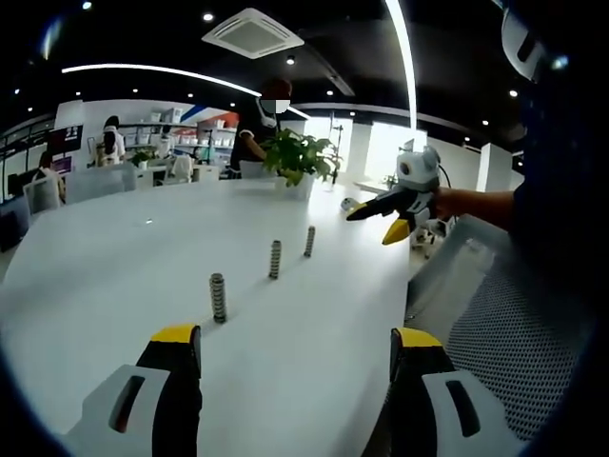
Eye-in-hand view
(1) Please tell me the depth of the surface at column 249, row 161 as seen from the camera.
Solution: I'd say 139.0 cm.
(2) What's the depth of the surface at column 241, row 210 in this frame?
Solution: Around 62.8 cm.
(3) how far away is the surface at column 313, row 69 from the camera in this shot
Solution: Its depth is about 297.7 cm.
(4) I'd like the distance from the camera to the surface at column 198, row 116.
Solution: The depth is 371.1 cm.
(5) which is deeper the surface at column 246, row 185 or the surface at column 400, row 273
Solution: The surface at column 246, row 185 is further.
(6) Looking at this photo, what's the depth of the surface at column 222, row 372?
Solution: Its depth is about 13.7 cm.
